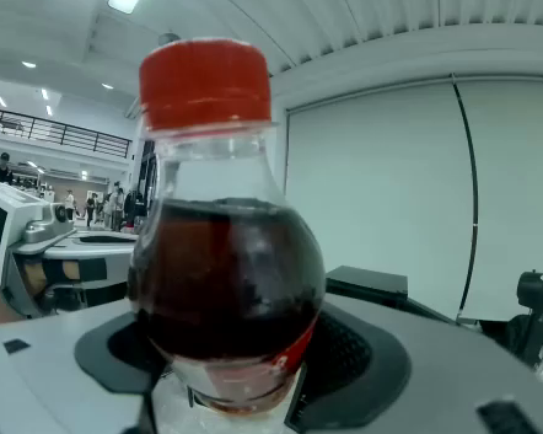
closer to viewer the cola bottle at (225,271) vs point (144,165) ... cola bottle at (225,271)
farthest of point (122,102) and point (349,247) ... point (122,102)
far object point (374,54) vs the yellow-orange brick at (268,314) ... Yellow-orange brick not visible.
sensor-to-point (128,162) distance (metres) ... 5.2
